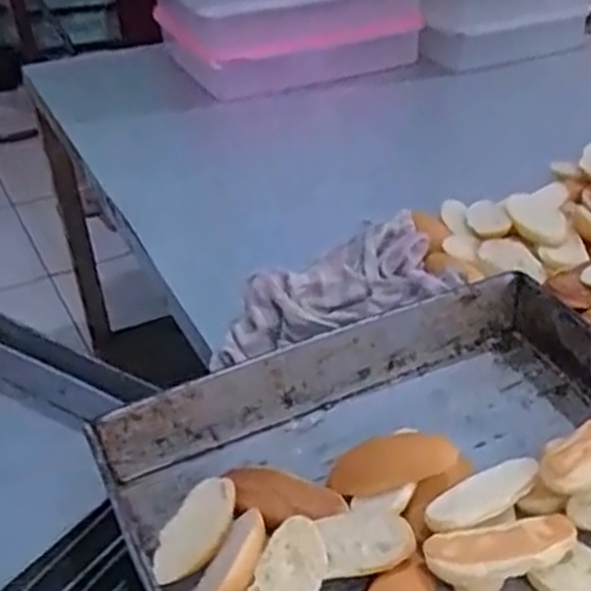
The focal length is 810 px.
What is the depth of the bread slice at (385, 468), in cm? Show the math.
Edge pixels: (327, 483), (457, 448)
Real size ≈ 9.3 cm
Size in pixels = √((457 - 327)² + (483 - 448)²) = 135 px
Distance = focal length × real size / size in pixels = 810 × 9.3 / 135 = 55.8 cm
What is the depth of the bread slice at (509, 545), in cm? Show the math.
Edge pixels: (426, 563), (577, 536)
Real size ≈ 9.6 cm
Size in pixels = √((577 - 426)² + (563 - 536)²) = 153 px
Distance = focal length × real size / size in pixels = 810 × 9.6 / 153 = 50.8 cm
